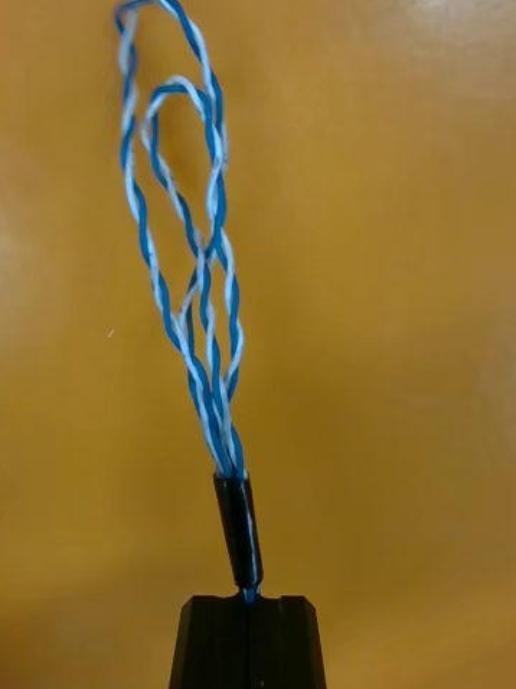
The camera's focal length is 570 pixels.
camera-to-surface at [480, 277] distance	11.9 centimeters.
the surface at [192, 496] camera range	12.6 centimeters.
true distance the surface at [192, 496] to the surface at [152, 632]	3.8 centimeters.
camera range to the surface at [189, 9]	9.9 centimeters.
the surface at [100, 620] camera depth	13.3 centimeters.
the surface at [152, 632] camera distance	13.6 centimeters.
the surface at [381, 356] depth (from camera)	12.2 centimeters.
